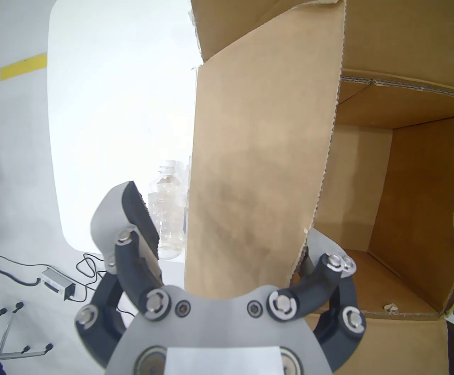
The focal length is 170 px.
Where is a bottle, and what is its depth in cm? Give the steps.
Position in the image: (166, 208)
Opposite edges: (160, 166), (173, 258)
Span in the image = sqrt((173 - 160)**2 + (258 - 166)**2) = 93 px
Physical span ~ 19.8 cm
Distance = focal length * physical span / span in the image = 170 * 19.8 / 93 = 36.2 cm
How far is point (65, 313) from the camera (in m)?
1.242
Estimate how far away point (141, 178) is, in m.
0.348
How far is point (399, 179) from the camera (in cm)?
25.4
